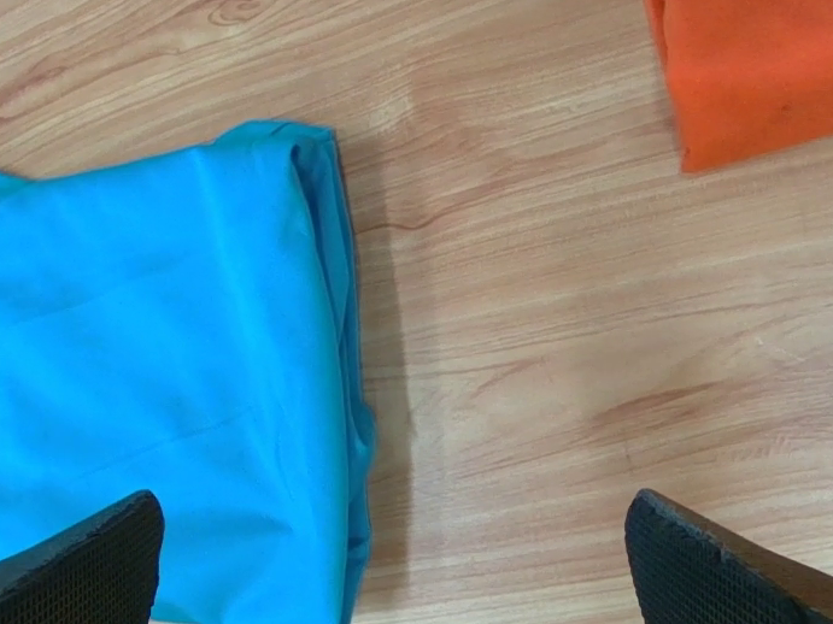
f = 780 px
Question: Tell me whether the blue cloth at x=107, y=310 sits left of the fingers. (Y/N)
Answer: Y.

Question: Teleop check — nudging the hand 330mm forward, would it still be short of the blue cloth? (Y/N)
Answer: N.

